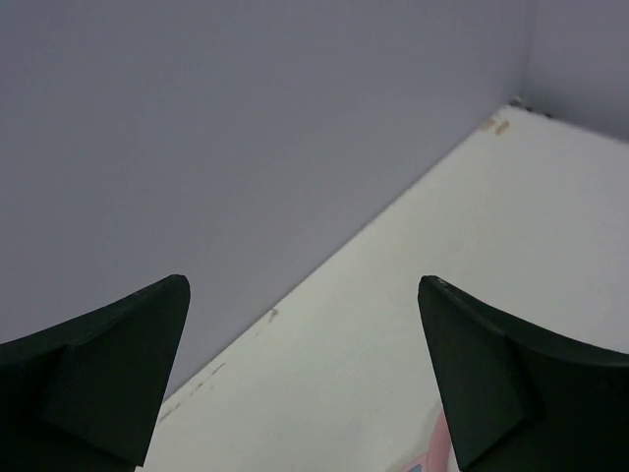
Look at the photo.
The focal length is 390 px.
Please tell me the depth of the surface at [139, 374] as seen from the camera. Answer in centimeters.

Depth: 11.0 cm.

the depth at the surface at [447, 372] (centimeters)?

About 11.7 cm from the camera.

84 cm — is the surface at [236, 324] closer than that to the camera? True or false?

true

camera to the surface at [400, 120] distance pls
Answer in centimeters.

Its depth is about 42.1 cm.

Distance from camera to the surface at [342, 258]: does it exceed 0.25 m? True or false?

true

